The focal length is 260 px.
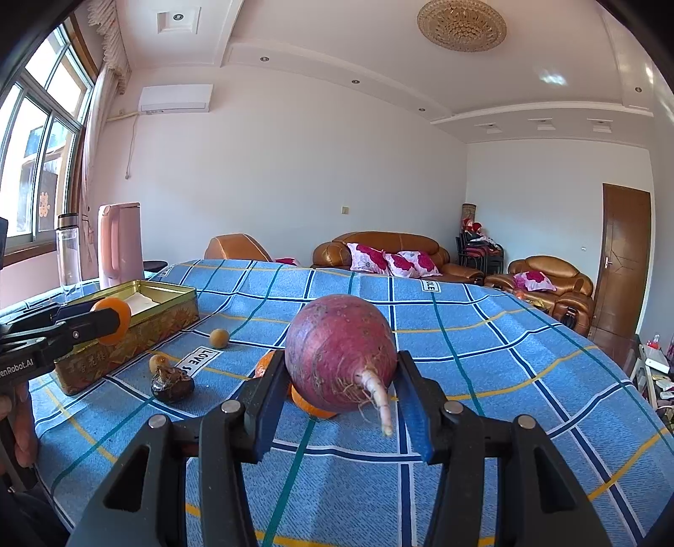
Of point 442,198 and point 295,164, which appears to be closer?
point 295,164

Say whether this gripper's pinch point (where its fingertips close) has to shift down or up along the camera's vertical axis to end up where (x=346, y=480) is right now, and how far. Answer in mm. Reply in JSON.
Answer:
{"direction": "down", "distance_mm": 90}

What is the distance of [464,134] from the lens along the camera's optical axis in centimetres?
353.9

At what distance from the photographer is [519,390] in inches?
8.25

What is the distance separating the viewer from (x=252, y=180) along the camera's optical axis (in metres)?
2.44

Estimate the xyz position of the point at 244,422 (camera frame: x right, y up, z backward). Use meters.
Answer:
(-0.030, -0.042, -0.070)

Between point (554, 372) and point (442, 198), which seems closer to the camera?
point (554, 372)

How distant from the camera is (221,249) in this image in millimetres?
1460

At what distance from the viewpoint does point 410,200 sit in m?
3.51

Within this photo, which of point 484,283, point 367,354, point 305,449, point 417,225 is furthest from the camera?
point 417,225

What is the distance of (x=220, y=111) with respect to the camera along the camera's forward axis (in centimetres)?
202.0

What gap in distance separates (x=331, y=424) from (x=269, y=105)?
3087mm

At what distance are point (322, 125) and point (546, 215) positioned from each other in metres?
3.44

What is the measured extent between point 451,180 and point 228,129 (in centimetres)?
353.0

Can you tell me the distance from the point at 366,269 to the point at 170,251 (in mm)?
2002

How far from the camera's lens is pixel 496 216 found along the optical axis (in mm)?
3638

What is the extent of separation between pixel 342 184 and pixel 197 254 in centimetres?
184.8

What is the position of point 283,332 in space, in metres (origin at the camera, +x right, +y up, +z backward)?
(-0.082, -0.062, -0.370)

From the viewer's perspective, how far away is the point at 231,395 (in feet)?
0.71

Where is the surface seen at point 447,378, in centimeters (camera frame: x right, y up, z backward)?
(12.0, -9.9, -26.0)

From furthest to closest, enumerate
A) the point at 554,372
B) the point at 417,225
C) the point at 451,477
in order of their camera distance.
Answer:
the point at 417,225, the point at 554,372, the point at 451,477

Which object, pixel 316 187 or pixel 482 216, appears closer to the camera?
pixel 316 187

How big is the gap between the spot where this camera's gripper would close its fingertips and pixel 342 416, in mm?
104

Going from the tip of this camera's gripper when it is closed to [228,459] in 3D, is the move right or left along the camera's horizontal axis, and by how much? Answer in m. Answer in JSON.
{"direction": "left", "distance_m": 0.030}

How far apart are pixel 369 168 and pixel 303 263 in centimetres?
150.1

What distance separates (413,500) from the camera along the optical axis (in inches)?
4.65

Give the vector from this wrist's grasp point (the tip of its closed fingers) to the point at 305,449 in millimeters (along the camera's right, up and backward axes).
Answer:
(-27, -81, -35)
